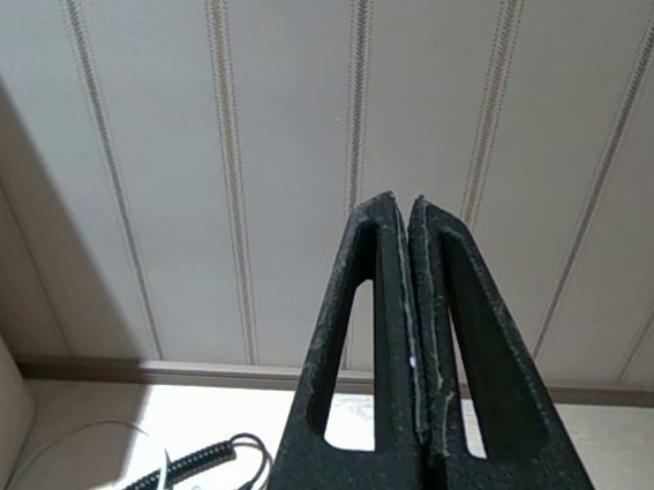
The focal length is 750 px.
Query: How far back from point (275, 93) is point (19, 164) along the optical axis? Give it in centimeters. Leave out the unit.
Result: 8.3
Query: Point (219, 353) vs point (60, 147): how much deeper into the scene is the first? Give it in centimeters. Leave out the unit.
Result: 18.4
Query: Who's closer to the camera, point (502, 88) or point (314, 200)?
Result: point (502, 88)
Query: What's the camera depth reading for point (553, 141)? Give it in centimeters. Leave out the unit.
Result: 52.1
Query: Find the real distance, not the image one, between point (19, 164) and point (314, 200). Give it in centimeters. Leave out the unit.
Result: 23.9
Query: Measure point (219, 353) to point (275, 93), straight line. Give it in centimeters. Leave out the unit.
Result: 33.7
